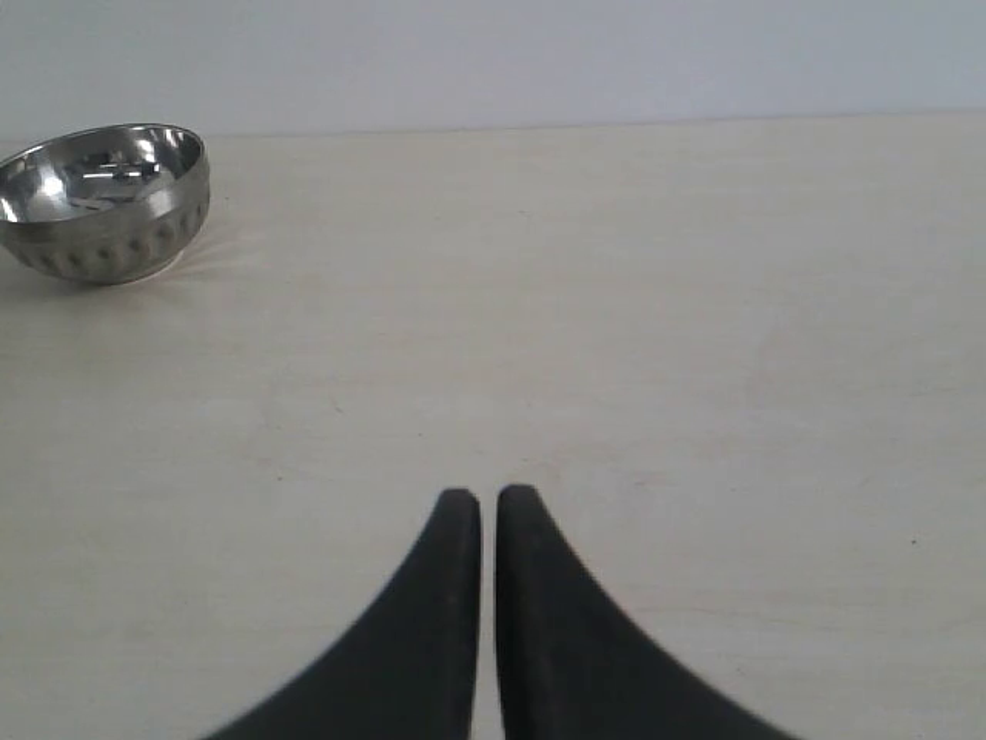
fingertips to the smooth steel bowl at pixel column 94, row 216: 39 centimetres.
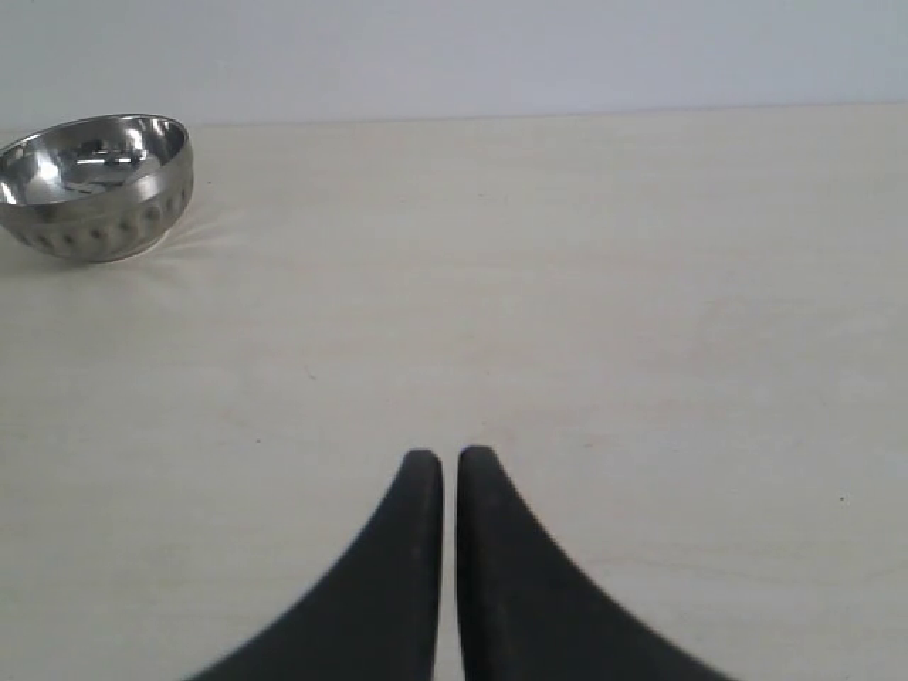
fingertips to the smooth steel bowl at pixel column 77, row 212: 39 centimetres.
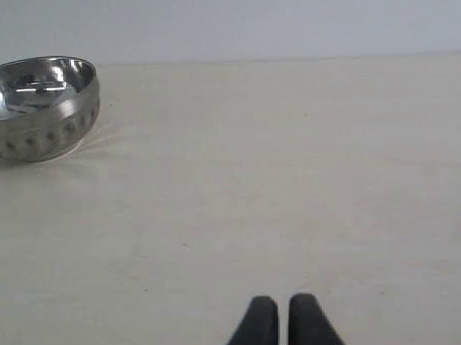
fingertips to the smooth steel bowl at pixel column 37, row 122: 39 centimetres.
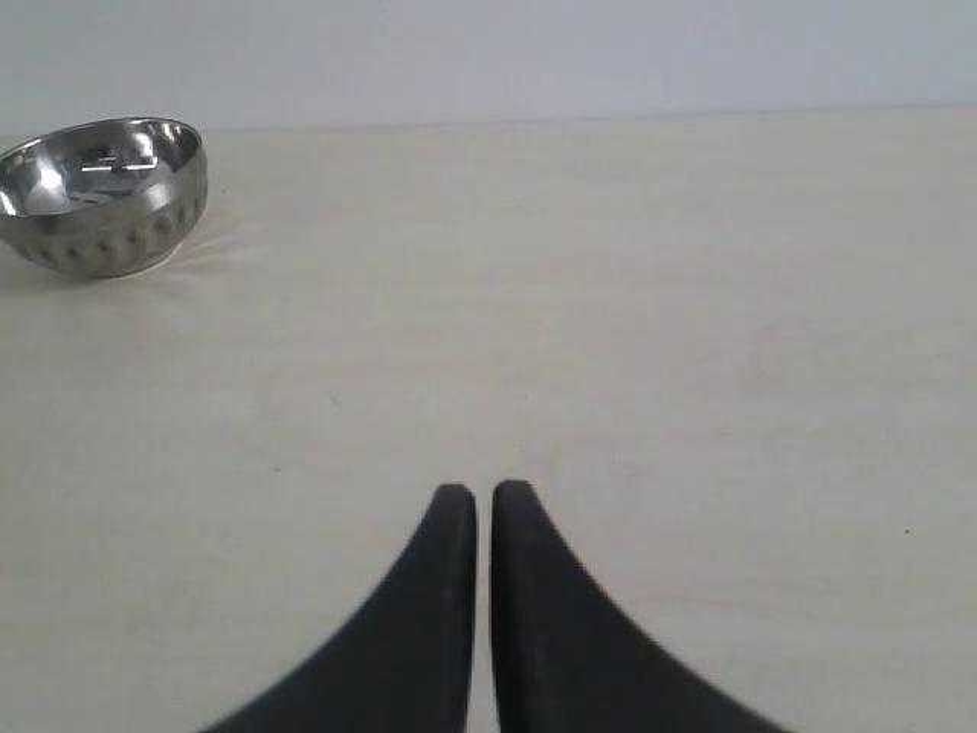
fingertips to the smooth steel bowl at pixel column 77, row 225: 39 centimetres.
